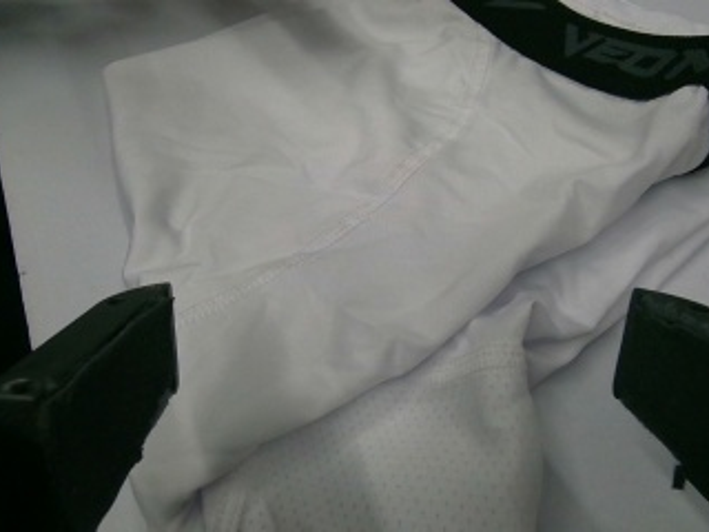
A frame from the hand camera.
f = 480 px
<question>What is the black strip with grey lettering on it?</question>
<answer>An elastic waistband</answer>
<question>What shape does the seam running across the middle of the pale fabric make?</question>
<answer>The seam makes a gently curved line.</answer>
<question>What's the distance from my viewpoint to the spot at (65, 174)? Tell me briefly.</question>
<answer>20.1 cm.</answer>
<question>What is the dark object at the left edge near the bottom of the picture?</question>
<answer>It is one of the gripper's fingers.</answer>
